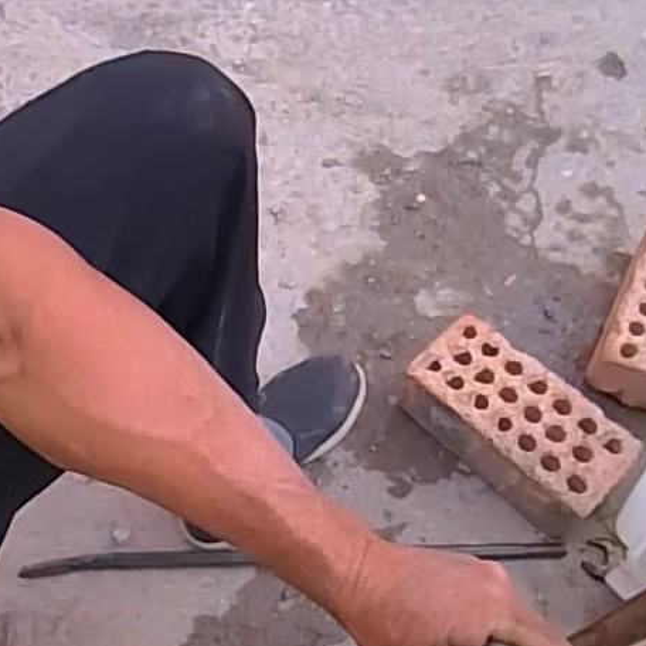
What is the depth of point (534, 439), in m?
0.82
